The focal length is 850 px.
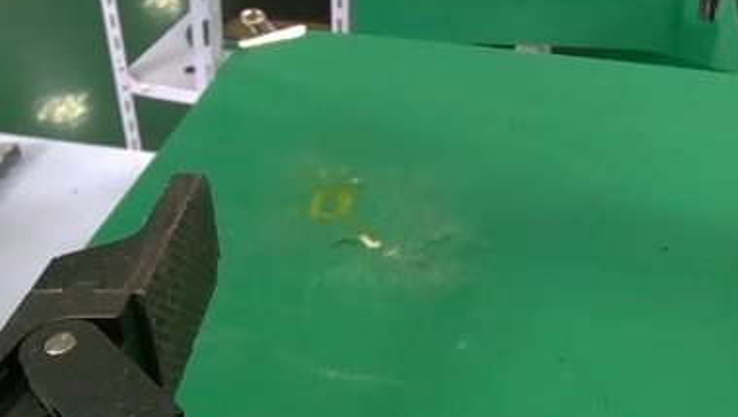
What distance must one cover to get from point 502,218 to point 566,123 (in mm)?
152

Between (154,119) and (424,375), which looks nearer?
(424,375)

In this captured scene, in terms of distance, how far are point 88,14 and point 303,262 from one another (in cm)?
218.8

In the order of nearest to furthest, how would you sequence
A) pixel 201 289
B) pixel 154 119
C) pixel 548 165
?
pixel 201 289, pixel 548 165, pixel 154 119

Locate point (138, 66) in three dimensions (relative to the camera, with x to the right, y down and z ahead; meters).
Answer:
(-0.423, -0.264, 1.576)

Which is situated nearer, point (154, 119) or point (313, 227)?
point (313, 227)

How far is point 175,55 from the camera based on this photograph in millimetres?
1617

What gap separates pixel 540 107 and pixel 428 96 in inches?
4.03

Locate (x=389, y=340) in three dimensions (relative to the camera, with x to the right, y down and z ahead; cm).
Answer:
(1.4, 8.1, 53.5)

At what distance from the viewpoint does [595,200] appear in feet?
2.129

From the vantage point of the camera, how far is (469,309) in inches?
21.88

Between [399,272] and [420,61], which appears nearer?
[399,272]

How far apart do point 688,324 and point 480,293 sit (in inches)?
5.41

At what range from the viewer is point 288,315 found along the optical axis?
55.0cm

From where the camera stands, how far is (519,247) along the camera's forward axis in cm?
60.4

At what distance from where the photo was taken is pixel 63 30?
8.065 feet

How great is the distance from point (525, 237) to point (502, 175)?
7.6 centimetres

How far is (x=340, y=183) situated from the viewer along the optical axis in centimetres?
65.9

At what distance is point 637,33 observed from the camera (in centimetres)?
132.0

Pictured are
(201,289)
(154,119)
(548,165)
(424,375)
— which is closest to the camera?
(201,289)

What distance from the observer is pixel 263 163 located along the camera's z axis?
0.675 meters

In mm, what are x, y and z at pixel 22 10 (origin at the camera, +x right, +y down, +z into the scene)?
(-1028, -593, 2537)

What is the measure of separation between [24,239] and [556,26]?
90.9 centimetres
